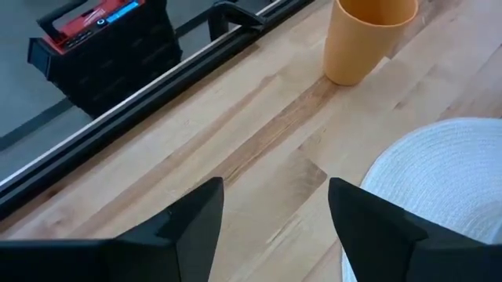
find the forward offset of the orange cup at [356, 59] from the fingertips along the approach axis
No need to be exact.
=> 21 cm
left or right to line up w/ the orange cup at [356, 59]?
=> right
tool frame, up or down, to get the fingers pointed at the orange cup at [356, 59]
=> up
